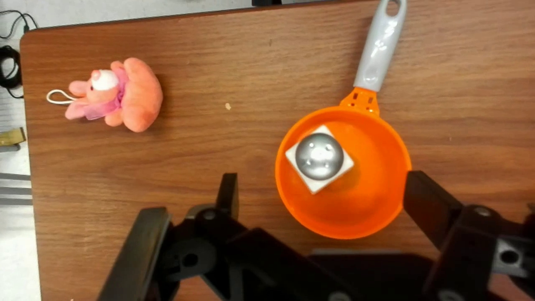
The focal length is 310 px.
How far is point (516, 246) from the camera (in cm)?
11.1
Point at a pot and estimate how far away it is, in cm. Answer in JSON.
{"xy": [368, 198], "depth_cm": 22.3}
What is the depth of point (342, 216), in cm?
22.7
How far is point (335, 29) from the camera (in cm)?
23.0
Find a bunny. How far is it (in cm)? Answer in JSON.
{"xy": [140, 98], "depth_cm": 22.7}
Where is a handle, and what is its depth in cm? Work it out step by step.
Position in the image: (378, 50)
Edges: (366, 39), (395, 48)
Span in the image = √((395 - 366)² + (48 - 39)²) = 30 px
Physical span ≈ 1.9 cm
Depth = focal length · physical span / span in the image = 310 · 1.9 / 30 = 19.6 cm
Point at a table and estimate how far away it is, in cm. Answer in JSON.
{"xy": [200, 146], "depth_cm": 25.2}
